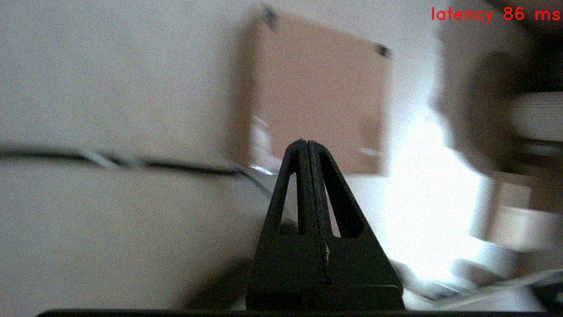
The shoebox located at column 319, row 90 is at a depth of 62.1 centimetres.
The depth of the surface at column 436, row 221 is 113.0 centimetres.
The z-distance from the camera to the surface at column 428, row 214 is 110.2 centimetres.
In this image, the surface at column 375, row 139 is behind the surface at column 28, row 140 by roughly 16.3 centimetres.
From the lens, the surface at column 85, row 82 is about 55.4 centimetres away.
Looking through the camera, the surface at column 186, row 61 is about 62.5 centimetres away.
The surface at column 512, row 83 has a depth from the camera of 117.3 centimetres.
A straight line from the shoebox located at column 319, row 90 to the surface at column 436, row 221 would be 83.9 centimetres long.
